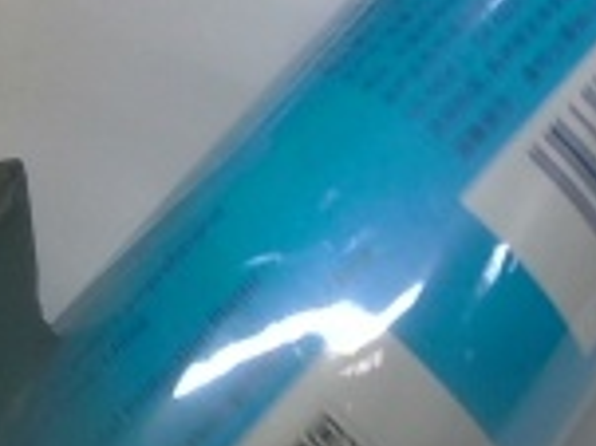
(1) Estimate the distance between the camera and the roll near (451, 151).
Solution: 3.3 in
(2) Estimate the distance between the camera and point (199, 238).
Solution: 3.4 in
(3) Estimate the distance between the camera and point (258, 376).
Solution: 3.1 in
